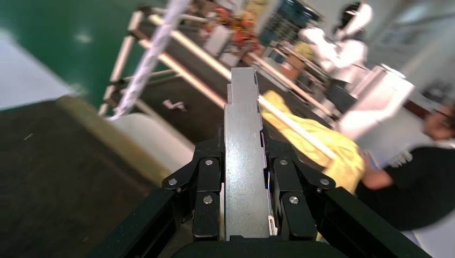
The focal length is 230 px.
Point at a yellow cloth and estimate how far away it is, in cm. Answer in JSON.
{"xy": [345, 167], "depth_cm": 87.8}
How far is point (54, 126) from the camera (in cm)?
35.5
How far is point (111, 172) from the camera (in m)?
0.35
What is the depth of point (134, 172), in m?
0.37
